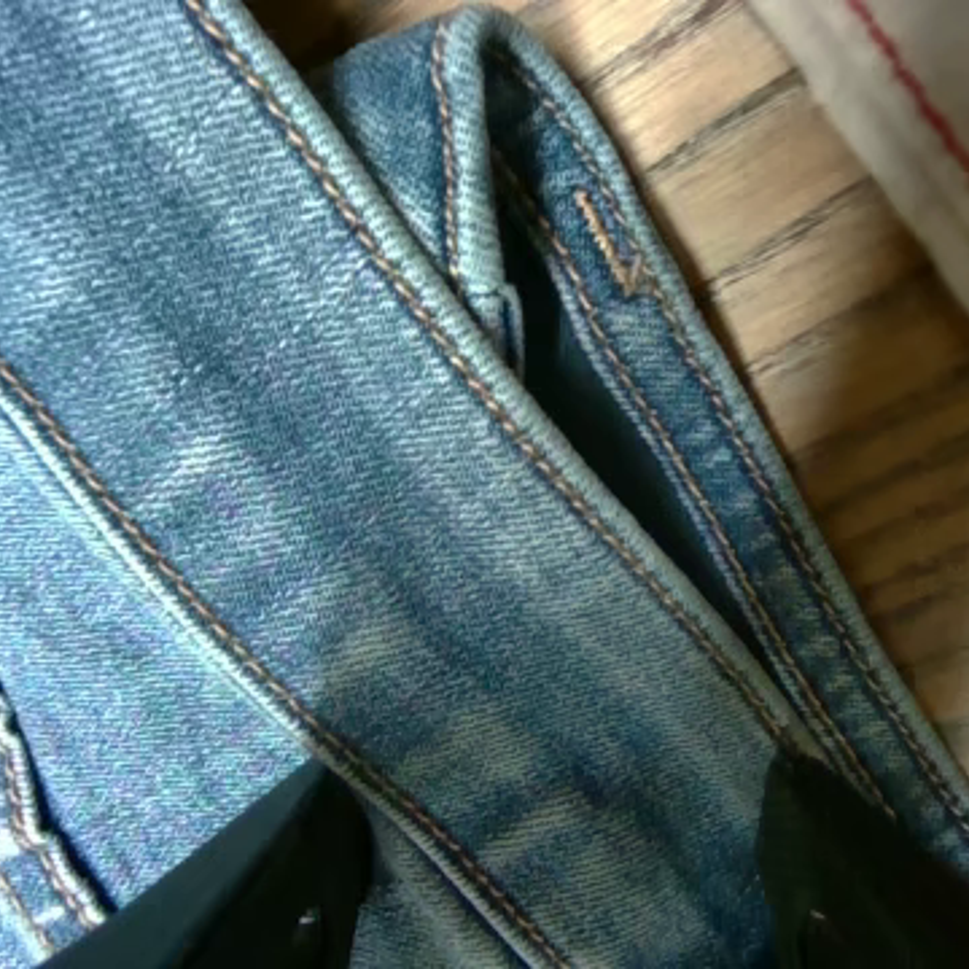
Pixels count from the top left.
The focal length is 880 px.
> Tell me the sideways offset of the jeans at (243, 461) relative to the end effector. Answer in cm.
left 3.1 centimeters
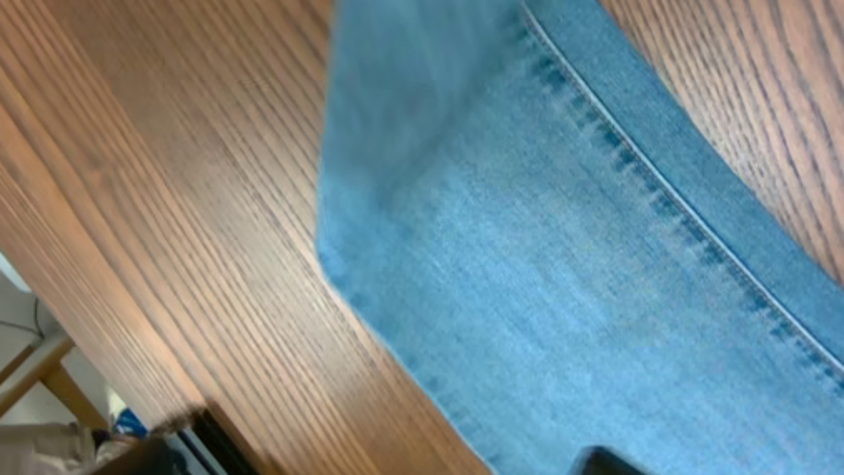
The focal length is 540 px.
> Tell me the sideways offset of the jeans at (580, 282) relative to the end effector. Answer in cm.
right 9.4 centimeters
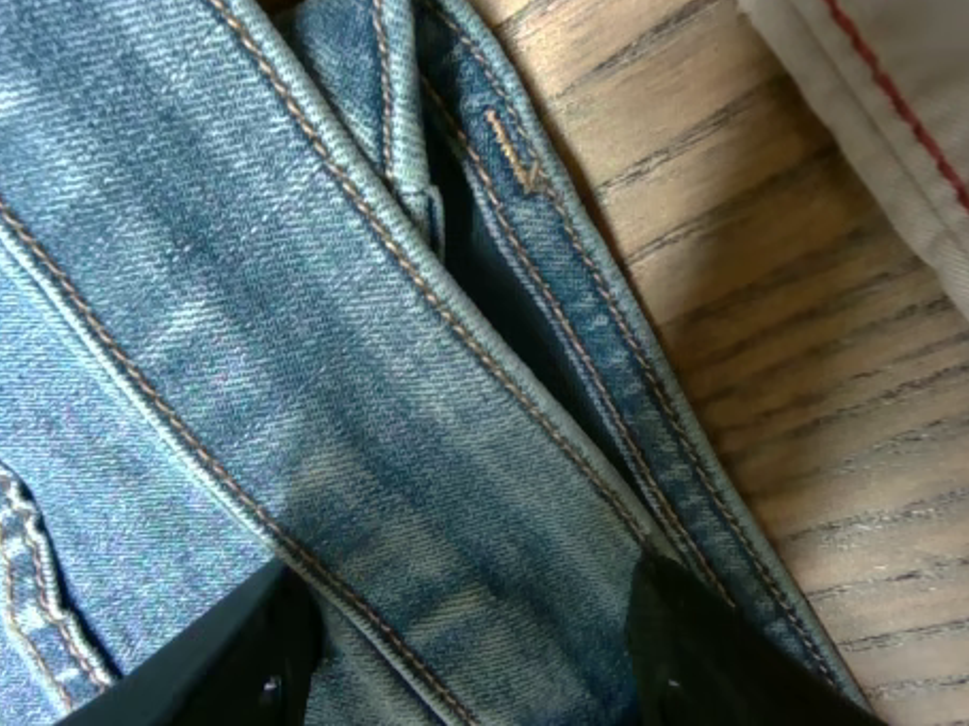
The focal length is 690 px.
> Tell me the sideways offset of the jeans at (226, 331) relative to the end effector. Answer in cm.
left 3.1 centimeters
